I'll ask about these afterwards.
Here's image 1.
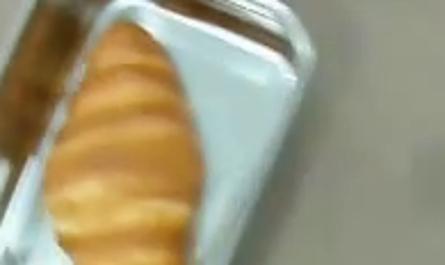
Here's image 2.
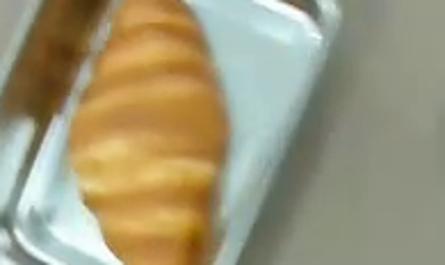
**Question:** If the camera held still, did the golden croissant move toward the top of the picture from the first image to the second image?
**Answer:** yes

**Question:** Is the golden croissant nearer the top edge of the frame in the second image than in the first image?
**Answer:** yes

